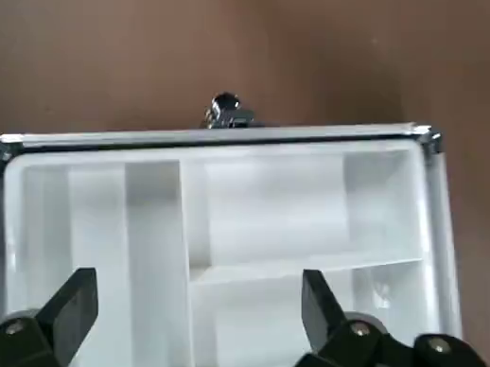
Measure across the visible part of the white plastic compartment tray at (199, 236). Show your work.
Actual span ≈ 23.8 cm
Opposite edges: (3, 270), (433, 255)
Apparent span = √((433 − 3)² + (270 − 255)²) = 430 px
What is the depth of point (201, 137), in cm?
19.3
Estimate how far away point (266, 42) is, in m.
0.330
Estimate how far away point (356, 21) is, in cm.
35.0
